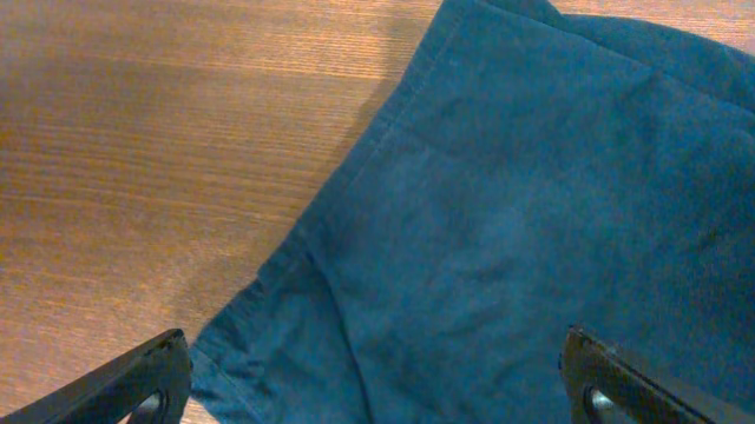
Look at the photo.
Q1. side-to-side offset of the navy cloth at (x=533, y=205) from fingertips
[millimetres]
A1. Right: 87 millimetres

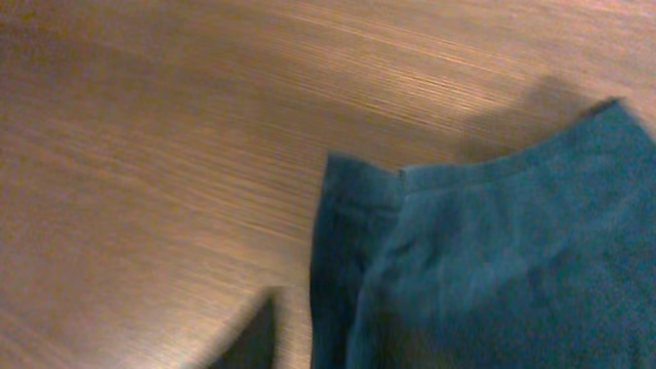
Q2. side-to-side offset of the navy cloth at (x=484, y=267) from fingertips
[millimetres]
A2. Right: 103 millimetres

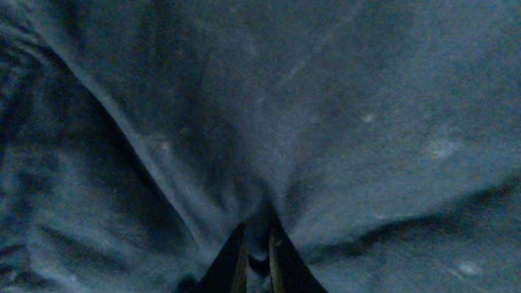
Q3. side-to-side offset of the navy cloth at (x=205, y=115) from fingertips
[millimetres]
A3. Left: 17 millimetres

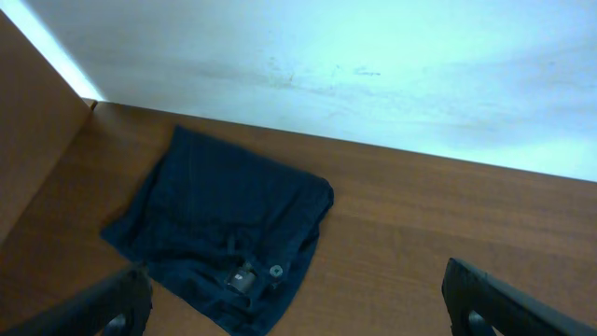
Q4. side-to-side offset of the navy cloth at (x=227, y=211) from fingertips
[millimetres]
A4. Left: 112 millimetres

